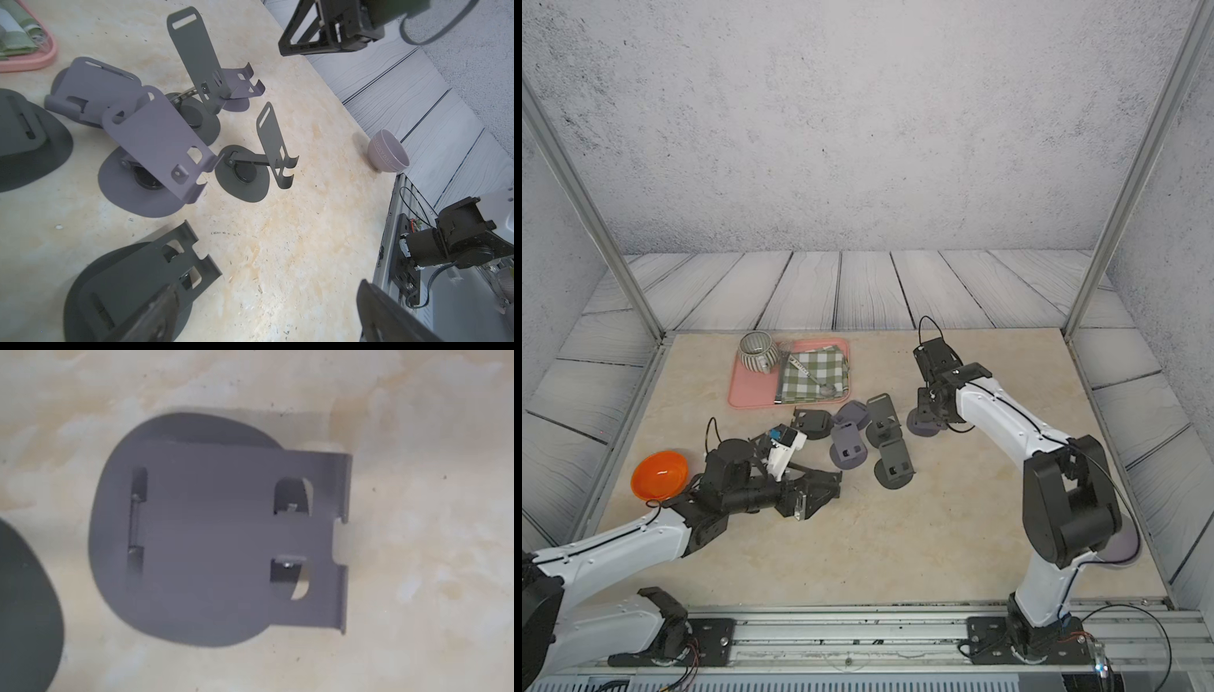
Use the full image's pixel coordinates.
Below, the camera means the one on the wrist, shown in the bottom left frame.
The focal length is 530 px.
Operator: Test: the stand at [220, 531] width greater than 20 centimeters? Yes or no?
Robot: No
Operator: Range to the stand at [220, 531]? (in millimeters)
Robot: 186 millimeters
